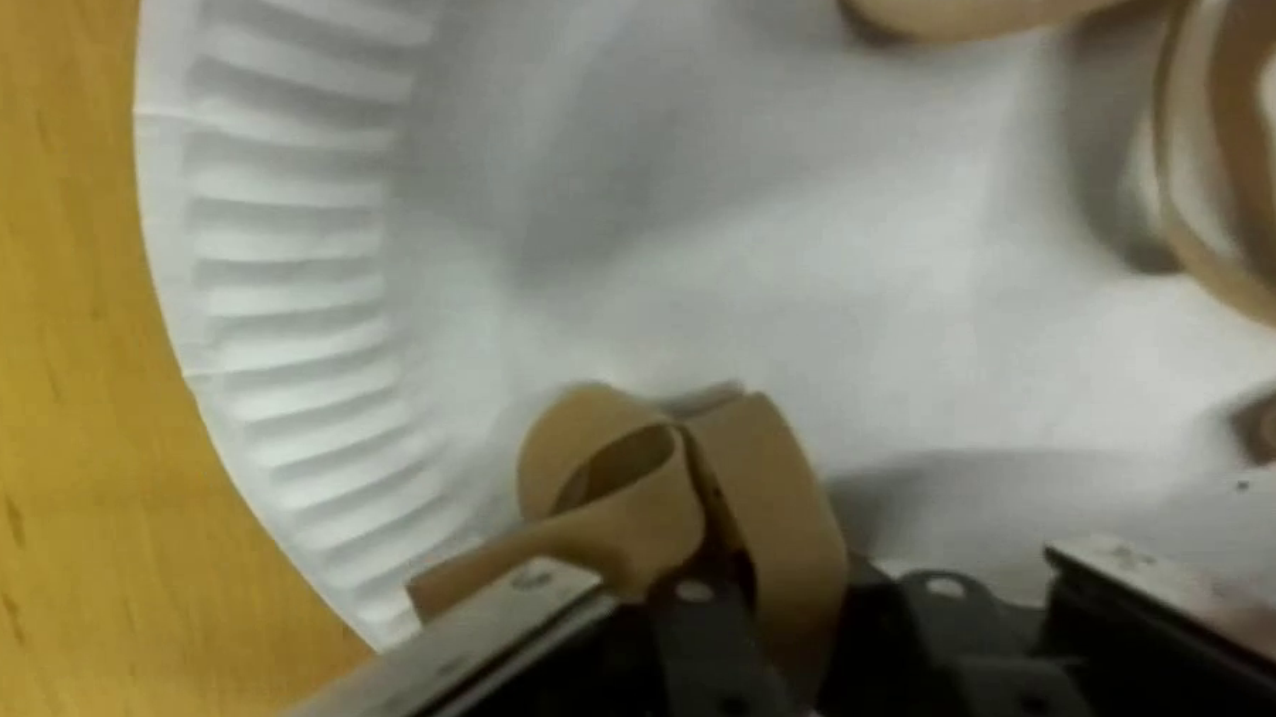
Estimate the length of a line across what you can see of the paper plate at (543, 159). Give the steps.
Actual size ≈ 14.6 cm
Opposite edges: (157, 286), (1198, 286)
Size in pixels = 1198 - 157 = 1041 px
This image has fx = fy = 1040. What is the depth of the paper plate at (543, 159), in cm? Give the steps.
Depth = focal length × actual size / size in pixels = 1040 × 14.6 / 1041 = 14.6 cm
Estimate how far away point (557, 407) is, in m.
0.16
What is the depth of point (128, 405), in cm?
18.0
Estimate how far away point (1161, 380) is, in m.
0.15
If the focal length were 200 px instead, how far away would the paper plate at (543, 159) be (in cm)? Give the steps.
Depth = focal length × actual size / size in pixels = 200 × 14.6 / 1041 = 2.8 cm
